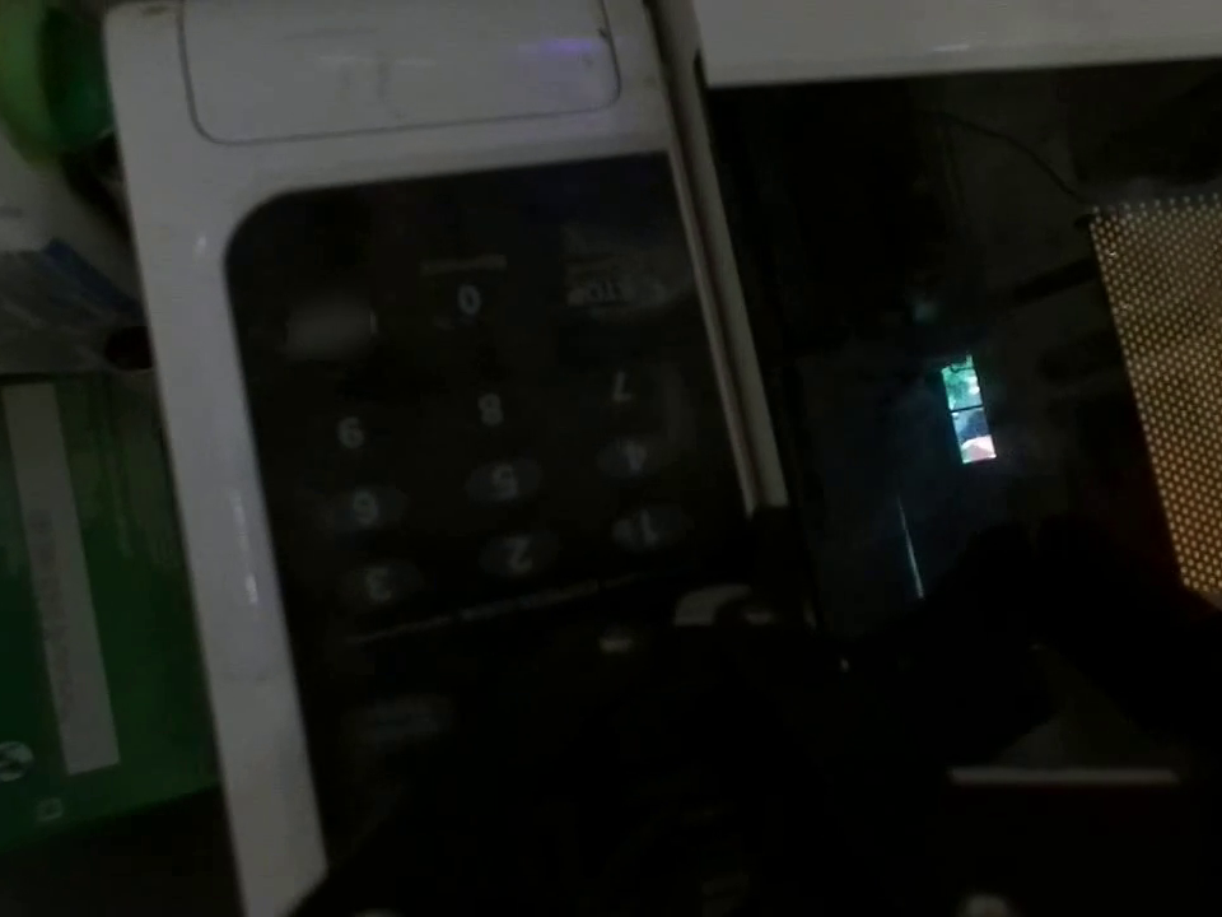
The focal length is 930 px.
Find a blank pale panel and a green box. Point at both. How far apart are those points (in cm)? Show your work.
Blank pale panel: pixel (397, 70), depth ~ 16.8 cm
Green box: pixel (94, 638), depth ~ 28.8 cm
Difference in the image plane ~ 18.6 cm
Depth difference = 28.8 - 16.8 = 12.0 cm
Straight-line distance = sqrt(difference in the image plane**2 + depth difference**2) = sqrt(18.6**2 + 12.0**2) = 22.1 cm
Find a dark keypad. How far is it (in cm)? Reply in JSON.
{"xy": [475, 371], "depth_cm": 16.3}
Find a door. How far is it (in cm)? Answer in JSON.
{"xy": [896, 254], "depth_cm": 17.5}
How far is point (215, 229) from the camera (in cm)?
15.7
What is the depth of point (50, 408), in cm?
28.8
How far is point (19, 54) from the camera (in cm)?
17.5
